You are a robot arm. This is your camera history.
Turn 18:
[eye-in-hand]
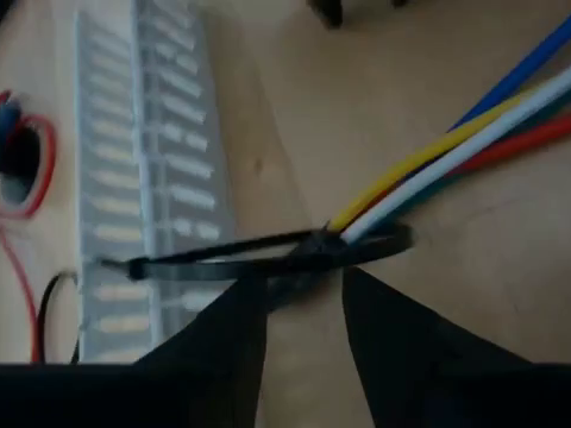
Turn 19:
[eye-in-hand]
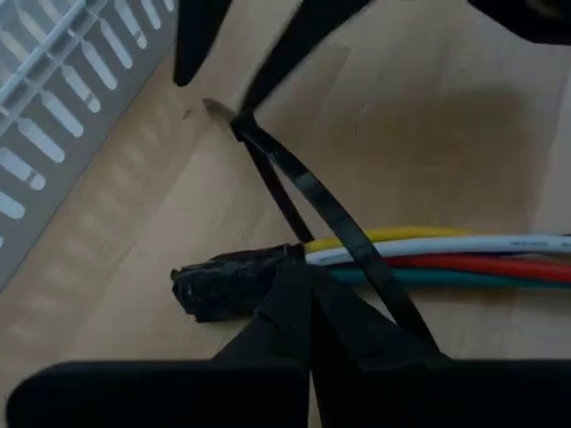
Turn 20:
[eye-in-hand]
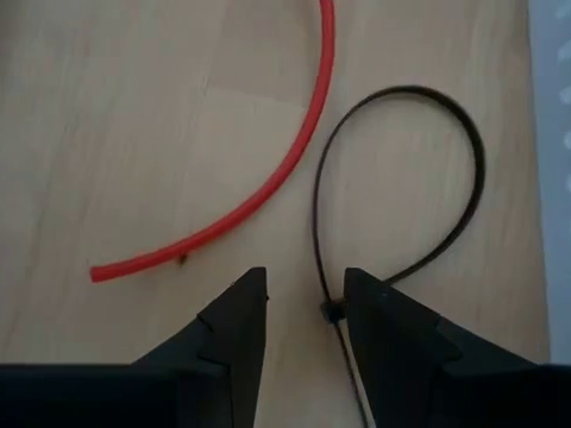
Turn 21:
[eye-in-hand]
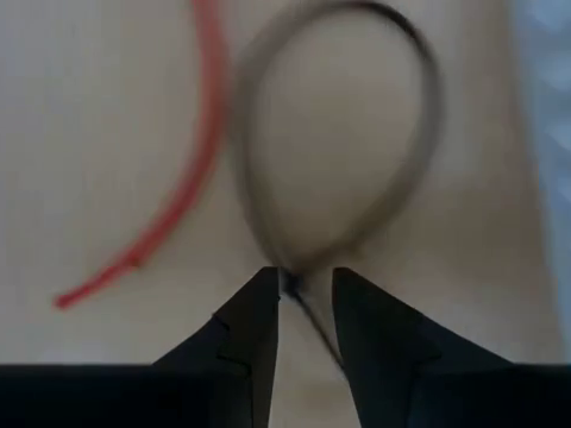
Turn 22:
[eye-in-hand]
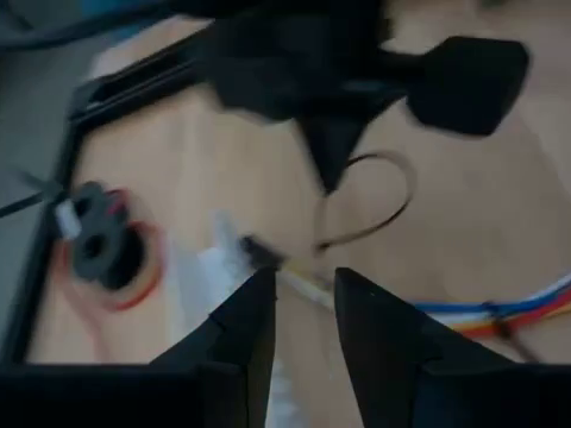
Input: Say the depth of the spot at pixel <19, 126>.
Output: 92.1 inches
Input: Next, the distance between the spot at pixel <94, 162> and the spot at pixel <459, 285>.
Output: 17.0 inches
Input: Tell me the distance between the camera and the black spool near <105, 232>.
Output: 13.8 inches
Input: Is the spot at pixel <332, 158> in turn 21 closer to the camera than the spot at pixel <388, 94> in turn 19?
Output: yes
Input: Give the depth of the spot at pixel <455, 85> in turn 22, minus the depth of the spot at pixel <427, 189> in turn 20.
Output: 1.3 inches
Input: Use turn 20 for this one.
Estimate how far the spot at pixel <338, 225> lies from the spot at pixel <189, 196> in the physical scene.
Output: 1.9 inches
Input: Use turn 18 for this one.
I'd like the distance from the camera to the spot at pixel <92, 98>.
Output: 7.0 inches
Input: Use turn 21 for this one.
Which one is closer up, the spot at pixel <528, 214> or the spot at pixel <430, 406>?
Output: the spot at pixel <430, 406>
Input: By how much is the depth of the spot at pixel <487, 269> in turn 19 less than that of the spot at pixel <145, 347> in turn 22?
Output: 8.1 inches
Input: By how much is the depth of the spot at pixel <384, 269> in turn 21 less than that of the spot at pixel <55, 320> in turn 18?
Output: 5.3 inches
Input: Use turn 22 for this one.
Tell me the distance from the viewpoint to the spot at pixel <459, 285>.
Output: 9.6 inches
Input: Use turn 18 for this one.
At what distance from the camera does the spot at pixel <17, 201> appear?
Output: 12.4 inches
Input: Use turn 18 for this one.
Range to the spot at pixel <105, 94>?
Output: 7.2 inches
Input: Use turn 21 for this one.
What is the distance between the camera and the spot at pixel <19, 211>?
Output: 5.0 inches
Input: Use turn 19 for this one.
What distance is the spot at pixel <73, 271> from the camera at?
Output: 5.9 inches
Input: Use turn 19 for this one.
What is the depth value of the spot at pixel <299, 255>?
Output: 4.8 inches
